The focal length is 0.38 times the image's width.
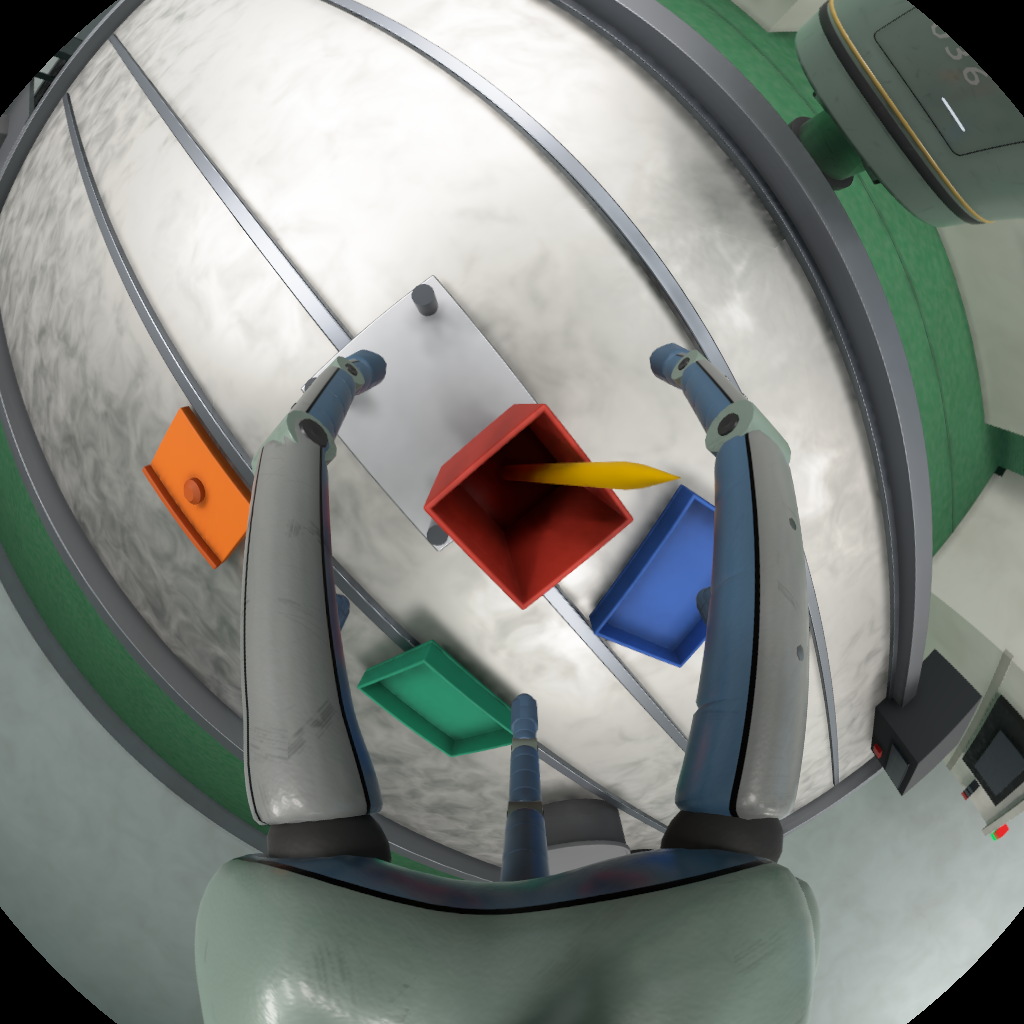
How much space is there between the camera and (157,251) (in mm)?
234

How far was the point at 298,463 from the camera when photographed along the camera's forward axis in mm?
61

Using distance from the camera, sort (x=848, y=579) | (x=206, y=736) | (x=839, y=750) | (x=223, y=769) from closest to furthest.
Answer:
(x=848, y=579) → (x=839, y=750) → (x=206, y=736) → (x=223, y=769)

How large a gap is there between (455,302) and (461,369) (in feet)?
0.178

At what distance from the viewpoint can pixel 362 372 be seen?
0.386 ft

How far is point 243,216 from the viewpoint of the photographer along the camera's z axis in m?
0.226

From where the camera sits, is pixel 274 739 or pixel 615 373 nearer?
pixel 274 739

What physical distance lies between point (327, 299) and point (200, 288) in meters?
0.164

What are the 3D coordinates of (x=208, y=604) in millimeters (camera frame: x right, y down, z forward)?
(-395, 120, 390)

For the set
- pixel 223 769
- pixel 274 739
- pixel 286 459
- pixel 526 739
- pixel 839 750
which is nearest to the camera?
pixel 274 739

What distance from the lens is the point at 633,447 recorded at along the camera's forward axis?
32.0cm

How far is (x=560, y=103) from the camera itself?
0.672 ft

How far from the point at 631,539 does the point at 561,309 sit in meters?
0.212

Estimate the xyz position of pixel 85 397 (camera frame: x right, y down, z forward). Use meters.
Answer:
(-0.590, -0.158, 0.286)

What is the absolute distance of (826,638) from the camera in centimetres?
40.6

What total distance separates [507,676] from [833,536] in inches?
16.48

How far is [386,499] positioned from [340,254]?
225 mm

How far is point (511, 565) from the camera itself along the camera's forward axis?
8.64 inches

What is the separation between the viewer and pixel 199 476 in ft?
1.030

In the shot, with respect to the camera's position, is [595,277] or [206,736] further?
[206,736]

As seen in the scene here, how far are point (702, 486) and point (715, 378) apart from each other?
27.6 centimetres

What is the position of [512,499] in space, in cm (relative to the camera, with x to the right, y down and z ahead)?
(0.0, -0.9, 27.6)

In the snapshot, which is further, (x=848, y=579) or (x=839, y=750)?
(x=839, y=750)
